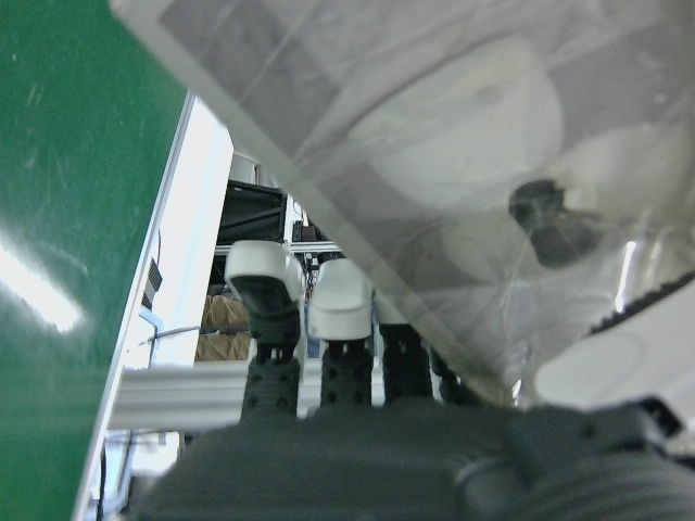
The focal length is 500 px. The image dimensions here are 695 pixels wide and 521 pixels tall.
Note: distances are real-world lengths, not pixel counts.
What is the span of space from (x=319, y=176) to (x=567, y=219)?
0.07m

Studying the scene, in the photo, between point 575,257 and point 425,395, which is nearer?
point 575,257

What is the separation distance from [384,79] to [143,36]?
0.06 m

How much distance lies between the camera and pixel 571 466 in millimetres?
75

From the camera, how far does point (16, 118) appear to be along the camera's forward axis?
0.890ft

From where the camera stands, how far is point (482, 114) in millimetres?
136

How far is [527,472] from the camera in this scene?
79 mm

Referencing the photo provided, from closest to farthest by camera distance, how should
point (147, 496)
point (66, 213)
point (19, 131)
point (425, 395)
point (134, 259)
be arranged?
1. point (147, 496)
2. point (425, 395)
3. point (19, 131)
4. point (66, 213)
5. point (134, 259)

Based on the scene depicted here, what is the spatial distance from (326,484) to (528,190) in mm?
96

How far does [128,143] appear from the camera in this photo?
1.329 feet

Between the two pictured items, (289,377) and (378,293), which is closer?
(378,293)

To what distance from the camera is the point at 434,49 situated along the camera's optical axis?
13.3 centimetres

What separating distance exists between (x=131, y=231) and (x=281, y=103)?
320mm

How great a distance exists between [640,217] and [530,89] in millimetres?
47

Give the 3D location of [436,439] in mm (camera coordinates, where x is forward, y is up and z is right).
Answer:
(92, -32, 16)

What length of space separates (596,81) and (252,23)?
8.2cm

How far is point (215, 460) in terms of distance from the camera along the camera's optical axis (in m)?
0.09

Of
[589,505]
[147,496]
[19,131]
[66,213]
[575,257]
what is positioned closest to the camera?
[589,505]

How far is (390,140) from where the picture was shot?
13.7cm

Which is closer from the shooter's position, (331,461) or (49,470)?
(331,461)

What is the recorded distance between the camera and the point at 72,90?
12.82 inches

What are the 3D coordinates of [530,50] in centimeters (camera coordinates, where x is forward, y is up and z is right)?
(13.4, 5.7, 4.8)

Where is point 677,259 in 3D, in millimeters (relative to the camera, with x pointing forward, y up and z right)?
(120, 1, 79)
